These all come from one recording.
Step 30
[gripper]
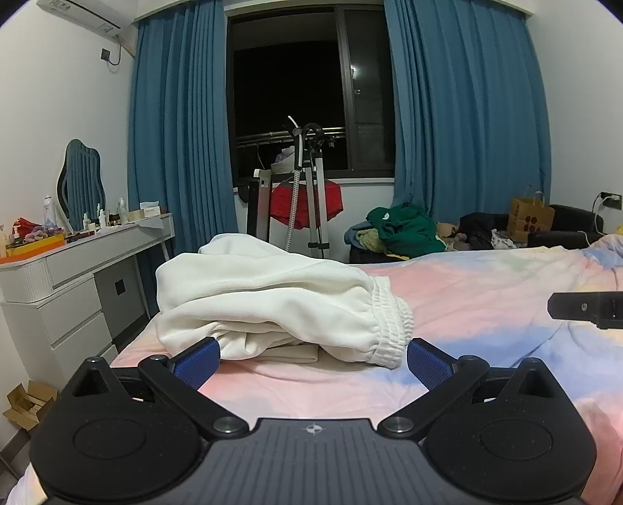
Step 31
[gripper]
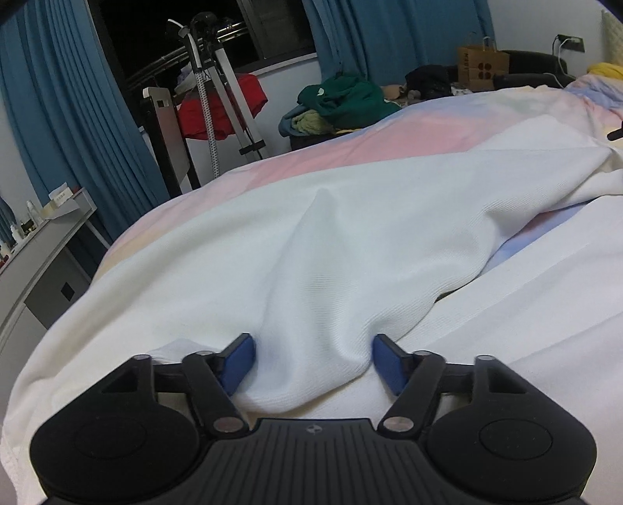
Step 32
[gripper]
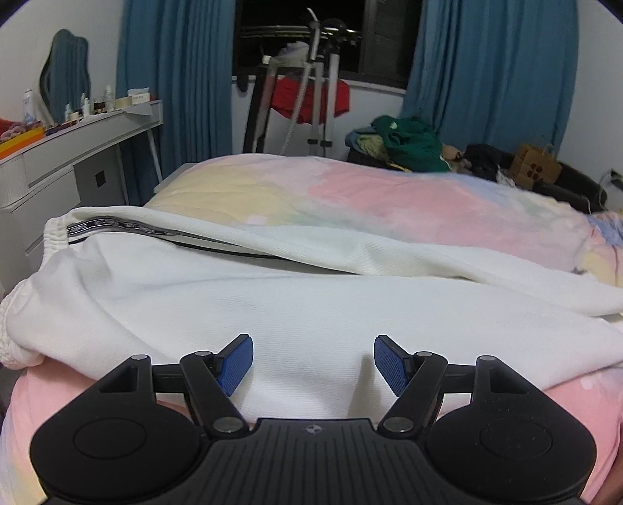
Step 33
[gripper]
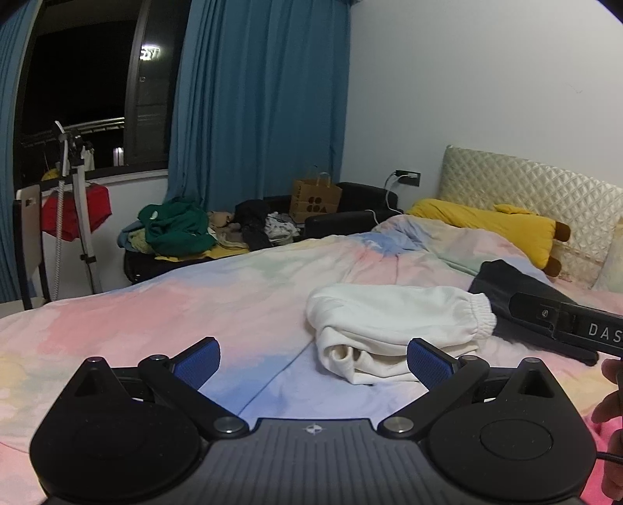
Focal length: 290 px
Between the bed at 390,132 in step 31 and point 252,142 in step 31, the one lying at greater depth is point 252,142 in step 31.
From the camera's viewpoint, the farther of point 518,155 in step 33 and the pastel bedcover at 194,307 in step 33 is point 518,155 in step 33.
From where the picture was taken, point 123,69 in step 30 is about 1.52 m away.
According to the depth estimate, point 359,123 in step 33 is 2.16 m from the camera.
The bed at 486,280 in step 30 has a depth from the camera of 0.65 m.
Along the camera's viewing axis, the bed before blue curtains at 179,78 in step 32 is 1.43 m out.
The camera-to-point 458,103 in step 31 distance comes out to 0.47 m.
